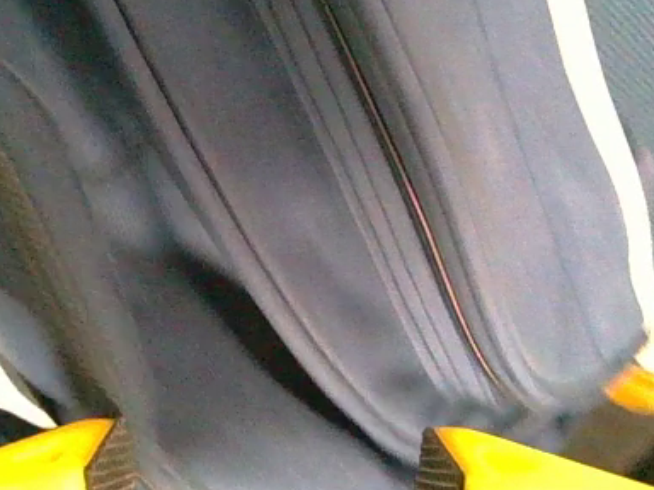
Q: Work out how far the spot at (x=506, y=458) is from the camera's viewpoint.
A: The spot at (x=506, y=458) sits about 8.4cm away.
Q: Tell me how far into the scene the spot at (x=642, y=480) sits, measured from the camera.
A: That's 21.9cm.
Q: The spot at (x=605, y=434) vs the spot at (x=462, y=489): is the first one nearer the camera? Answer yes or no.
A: no
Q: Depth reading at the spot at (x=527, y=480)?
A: The camera is 7.7cm from the spot at (x=527, y=480).
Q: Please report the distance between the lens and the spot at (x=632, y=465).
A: It's about 21.9cm away.
